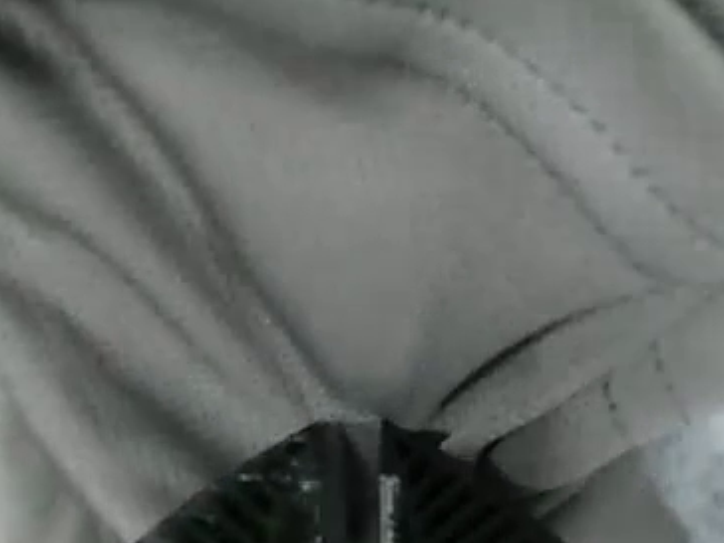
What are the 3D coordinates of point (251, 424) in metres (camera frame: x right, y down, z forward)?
(-0.017, 0.023, 0.136)

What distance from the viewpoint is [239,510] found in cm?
11.0

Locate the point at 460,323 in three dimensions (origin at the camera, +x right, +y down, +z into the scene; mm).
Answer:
(13, 7, 122)

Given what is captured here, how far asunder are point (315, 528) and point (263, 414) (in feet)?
0.070

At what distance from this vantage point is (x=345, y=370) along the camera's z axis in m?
0.130

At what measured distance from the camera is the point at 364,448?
13.1 centimetres

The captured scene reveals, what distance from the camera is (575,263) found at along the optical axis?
0.114 m

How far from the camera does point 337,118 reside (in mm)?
115

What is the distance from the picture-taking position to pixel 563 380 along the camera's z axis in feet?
0.388

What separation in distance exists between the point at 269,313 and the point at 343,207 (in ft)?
0.068

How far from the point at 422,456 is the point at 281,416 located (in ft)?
0.085

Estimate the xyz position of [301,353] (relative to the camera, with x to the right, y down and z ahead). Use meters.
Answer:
(-0.009, 0.012, 0.131)

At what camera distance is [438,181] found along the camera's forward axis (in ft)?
0.381

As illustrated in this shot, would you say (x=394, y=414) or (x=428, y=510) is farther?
(x=394, y=414)

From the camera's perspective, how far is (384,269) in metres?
0.122

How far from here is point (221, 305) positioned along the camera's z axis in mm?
130

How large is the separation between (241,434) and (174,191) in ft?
0.125
